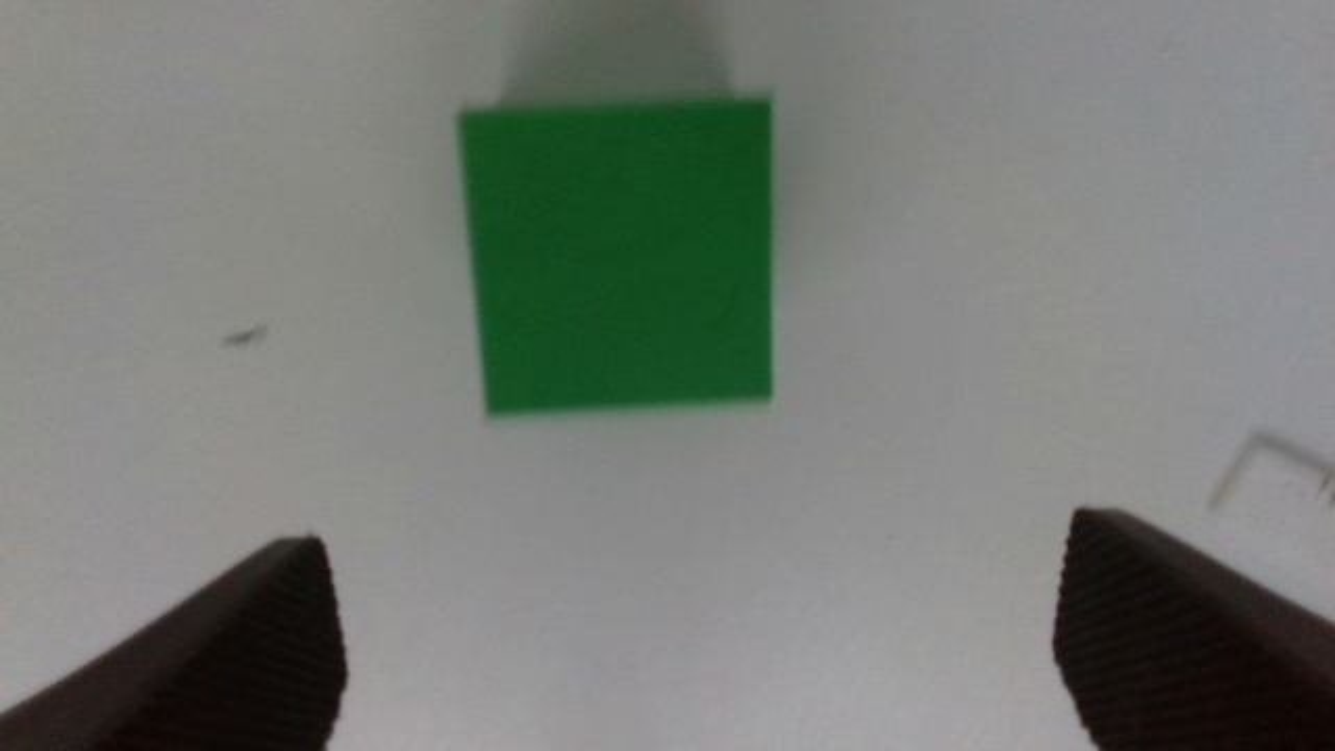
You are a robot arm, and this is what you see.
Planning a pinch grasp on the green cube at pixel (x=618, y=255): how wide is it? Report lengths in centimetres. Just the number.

5.0

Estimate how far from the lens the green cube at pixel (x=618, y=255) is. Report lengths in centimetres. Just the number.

15.5

